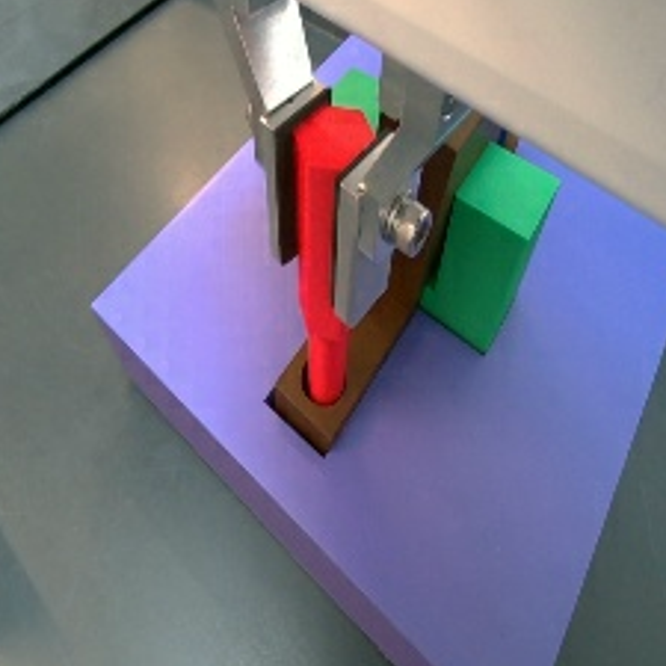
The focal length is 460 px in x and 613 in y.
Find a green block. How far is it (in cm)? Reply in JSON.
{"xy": [498, 214], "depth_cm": 17.2}
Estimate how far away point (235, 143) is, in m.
0.361
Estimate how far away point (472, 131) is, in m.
0.161
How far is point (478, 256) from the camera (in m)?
0.184
